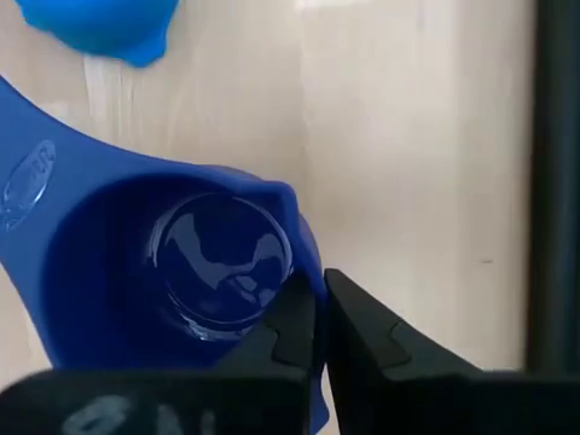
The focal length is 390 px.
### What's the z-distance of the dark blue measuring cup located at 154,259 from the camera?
12.8 centimeters

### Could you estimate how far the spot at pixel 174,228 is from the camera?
12.7 centimeters

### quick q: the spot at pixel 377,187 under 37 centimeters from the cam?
yes

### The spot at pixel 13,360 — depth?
18.0 centimeters

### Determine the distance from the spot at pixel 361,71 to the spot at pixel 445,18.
3.9 centimeters

